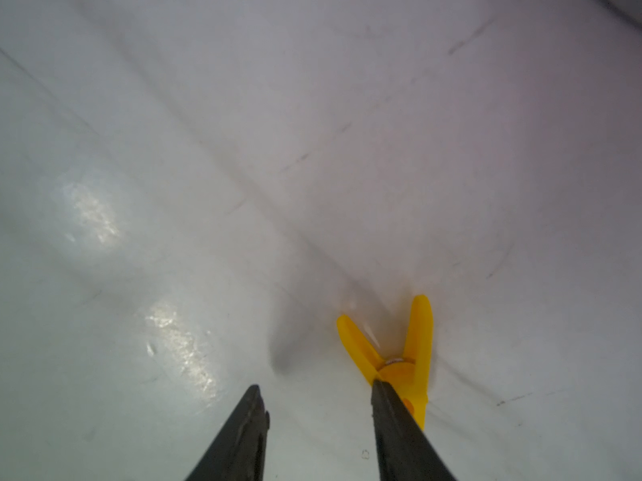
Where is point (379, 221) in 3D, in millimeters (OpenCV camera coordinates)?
(19, -6, 89)

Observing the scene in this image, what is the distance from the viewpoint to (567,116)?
0.276 ft

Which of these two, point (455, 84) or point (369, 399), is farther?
point (369, 399)

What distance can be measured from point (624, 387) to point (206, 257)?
19.7 cm

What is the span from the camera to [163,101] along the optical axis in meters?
0.069

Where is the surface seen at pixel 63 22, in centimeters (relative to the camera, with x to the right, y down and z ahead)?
(-6.1, -4.8, 6.1)

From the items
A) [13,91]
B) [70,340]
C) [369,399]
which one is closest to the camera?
[13,91]

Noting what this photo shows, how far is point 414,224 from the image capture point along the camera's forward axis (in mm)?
91

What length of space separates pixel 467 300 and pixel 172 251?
0.349ft

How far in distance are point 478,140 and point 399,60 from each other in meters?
0.033

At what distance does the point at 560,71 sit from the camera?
79 millimetres

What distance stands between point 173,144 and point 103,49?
24 millimetres

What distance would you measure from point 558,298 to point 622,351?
5.0cm

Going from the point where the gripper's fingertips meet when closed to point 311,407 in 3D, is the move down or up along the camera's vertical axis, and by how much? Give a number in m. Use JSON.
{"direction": "down", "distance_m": 0.018}

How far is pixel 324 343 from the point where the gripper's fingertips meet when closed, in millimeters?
17

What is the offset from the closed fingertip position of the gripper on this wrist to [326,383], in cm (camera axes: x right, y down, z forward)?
(0.7, 0.5, 1.8)

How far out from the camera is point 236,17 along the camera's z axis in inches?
2.57

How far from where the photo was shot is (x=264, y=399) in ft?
0.370

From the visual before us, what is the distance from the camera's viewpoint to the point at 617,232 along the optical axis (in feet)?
0.334

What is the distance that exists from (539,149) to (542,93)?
15mm

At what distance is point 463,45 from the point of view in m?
0.074

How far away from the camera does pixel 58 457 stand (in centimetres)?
11.1

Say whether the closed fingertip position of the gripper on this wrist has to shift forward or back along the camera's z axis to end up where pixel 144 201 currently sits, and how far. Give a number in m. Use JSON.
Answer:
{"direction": "back", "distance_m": 0.017}

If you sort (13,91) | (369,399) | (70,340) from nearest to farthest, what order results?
1. (13,91)
2. (70,340)
3. (369,399)

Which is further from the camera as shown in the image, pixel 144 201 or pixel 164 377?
pixel 164 377

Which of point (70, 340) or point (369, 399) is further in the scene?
point (369, 399)

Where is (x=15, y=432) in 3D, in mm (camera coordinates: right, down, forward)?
(-124, 73, 103)
